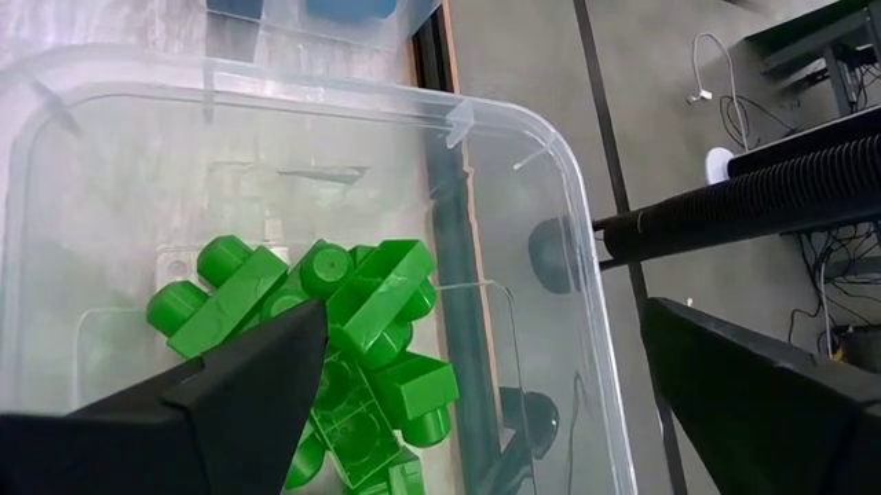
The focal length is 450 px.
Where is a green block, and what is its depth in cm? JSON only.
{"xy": [197, 318], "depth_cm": 21.0}
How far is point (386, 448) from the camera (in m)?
0.230
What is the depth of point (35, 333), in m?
0.108
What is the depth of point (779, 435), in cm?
6.8
